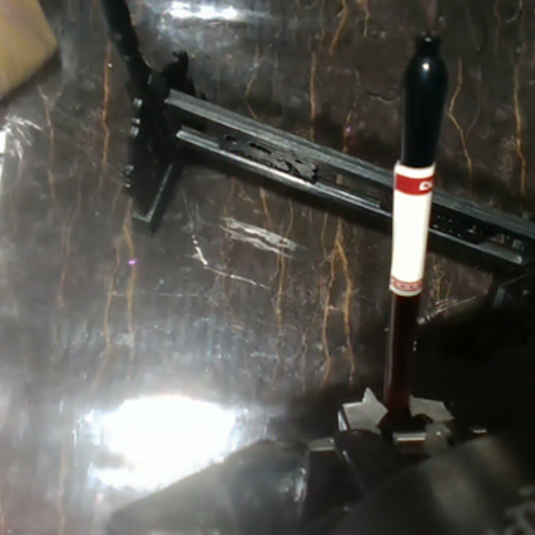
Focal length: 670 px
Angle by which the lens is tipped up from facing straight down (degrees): 11
